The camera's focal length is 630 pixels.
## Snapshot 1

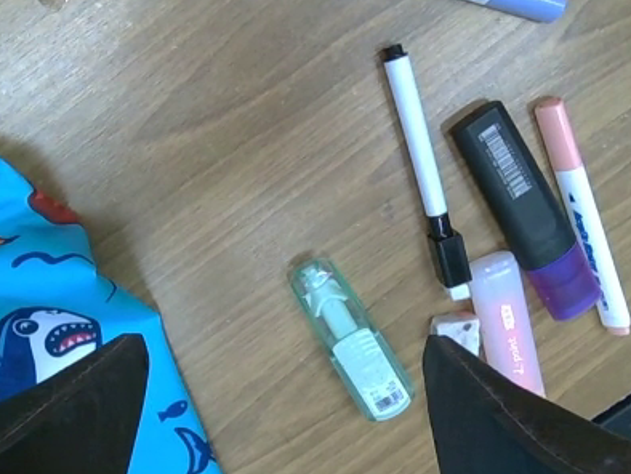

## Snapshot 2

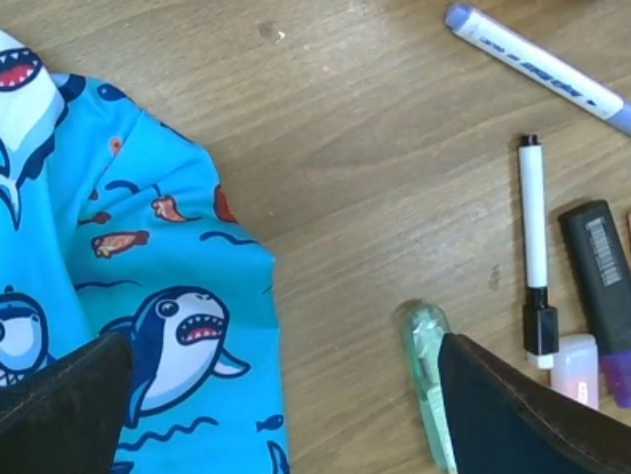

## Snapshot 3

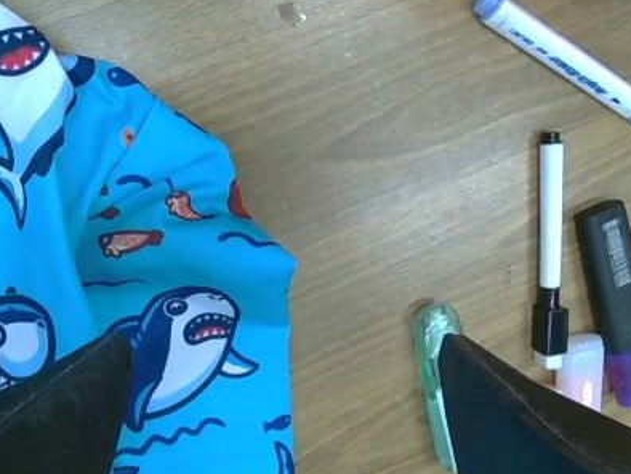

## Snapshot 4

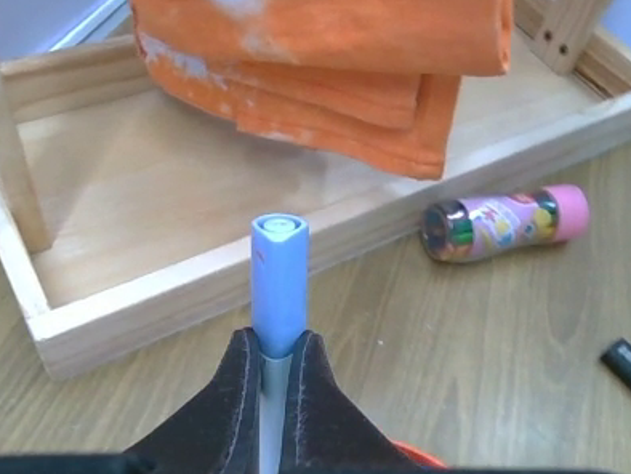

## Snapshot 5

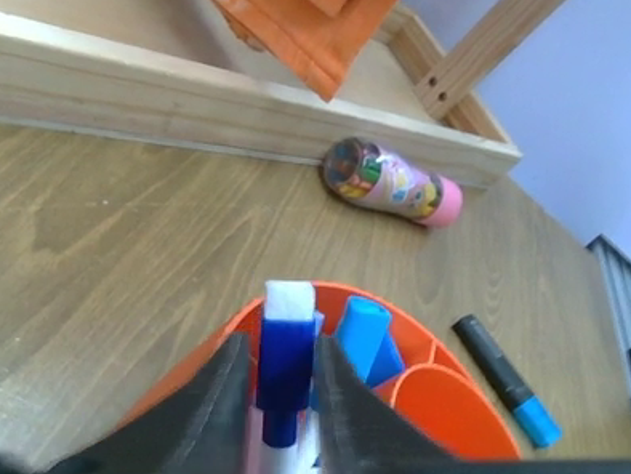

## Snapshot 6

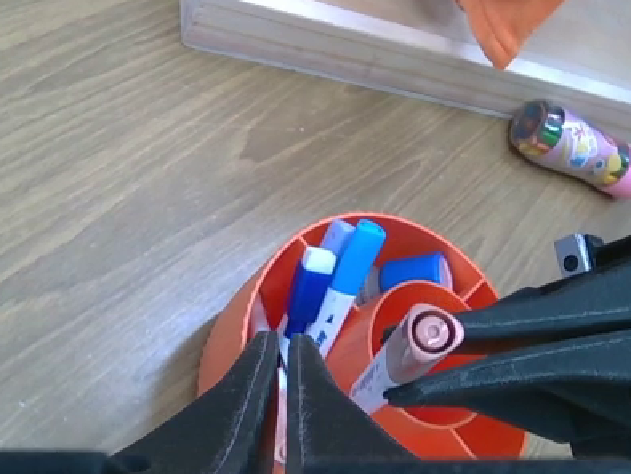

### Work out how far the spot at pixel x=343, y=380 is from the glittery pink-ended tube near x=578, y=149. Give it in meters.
About 0.335 m

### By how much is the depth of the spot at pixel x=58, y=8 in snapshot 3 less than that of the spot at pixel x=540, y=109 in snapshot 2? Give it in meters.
0.070 m

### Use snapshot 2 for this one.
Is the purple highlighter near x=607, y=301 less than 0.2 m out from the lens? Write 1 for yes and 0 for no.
0

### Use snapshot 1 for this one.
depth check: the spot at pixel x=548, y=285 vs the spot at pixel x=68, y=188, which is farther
The spot at pixel x=548, y=285

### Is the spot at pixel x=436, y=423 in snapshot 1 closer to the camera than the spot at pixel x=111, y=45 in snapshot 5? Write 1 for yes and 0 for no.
1

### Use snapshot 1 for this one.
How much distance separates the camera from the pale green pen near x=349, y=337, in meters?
About 0.271 m

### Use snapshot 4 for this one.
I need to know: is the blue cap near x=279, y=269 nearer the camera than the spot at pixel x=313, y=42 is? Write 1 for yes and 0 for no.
1

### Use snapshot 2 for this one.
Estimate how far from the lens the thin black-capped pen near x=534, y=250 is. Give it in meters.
About 0.296 m

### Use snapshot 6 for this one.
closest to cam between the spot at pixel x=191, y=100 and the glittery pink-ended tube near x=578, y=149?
The spot at pixel x=191, y=100

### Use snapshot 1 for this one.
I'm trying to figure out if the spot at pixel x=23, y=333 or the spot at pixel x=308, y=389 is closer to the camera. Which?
The spot at pixel x=23, y=333

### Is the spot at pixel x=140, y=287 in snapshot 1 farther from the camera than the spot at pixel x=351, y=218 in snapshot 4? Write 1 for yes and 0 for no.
0

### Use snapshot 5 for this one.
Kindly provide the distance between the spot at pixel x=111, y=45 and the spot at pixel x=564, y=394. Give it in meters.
About 0.432 m

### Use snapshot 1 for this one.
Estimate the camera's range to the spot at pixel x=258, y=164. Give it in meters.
About 0.255 m

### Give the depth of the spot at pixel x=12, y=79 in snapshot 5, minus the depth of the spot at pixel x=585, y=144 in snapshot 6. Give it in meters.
-0.207 m

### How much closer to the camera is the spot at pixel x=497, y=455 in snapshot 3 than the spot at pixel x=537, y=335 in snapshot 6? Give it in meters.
0.053 m

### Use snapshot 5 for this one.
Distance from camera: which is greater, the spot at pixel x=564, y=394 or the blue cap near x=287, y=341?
The spot at pixel x=564, y=394

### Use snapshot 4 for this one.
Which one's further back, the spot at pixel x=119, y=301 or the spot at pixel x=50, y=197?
The spot at pixel x=50, y=197

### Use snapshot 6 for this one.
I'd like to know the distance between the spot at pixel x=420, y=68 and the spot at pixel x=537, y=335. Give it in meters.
About 0.335 m

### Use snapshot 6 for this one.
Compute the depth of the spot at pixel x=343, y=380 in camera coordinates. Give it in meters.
About 0.256 m

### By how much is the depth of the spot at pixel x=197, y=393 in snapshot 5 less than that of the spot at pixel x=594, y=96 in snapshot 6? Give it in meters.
0.410 m

